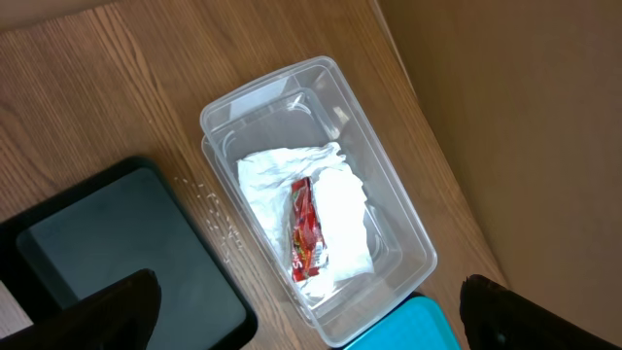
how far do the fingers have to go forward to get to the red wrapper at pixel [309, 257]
25.1cm
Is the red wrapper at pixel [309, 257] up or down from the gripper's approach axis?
down
